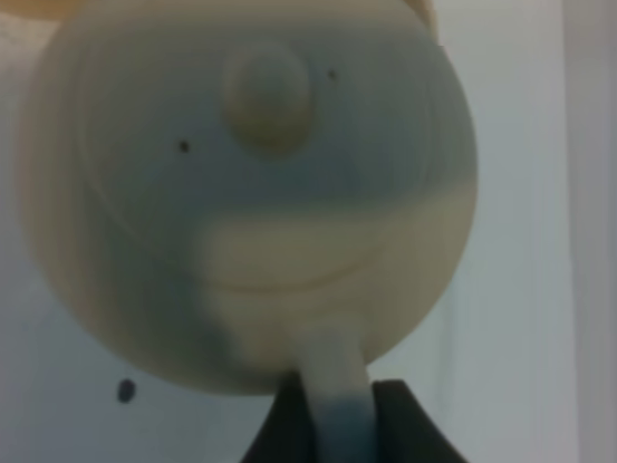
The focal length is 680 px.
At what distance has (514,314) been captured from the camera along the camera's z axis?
34.6 cm

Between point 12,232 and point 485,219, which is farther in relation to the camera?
point 485,219

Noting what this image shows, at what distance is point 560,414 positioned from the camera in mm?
389

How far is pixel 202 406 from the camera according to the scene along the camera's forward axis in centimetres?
22.1

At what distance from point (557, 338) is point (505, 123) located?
0.129 metres

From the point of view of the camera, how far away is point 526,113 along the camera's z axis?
33.7 cm

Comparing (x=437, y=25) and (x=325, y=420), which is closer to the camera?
(x=325, y=420)

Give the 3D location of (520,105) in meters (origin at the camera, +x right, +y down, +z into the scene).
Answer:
(0.103, -0.061, 0.334)

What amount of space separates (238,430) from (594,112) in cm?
26.7

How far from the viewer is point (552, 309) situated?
36.9cm

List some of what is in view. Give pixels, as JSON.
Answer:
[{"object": "brown teapot", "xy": [254, 187]}]

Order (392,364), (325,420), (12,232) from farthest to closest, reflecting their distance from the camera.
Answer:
(392,364), (12,232), (325,420)

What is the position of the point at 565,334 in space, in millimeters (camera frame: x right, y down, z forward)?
(144, 58, 382)

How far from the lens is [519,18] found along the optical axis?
330mm

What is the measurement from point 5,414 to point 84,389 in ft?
0.071

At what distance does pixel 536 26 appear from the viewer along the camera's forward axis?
1.109ft

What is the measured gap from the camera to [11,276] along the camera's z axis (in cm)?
17.5

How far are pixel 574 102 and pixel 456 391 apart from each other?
6.50 inches
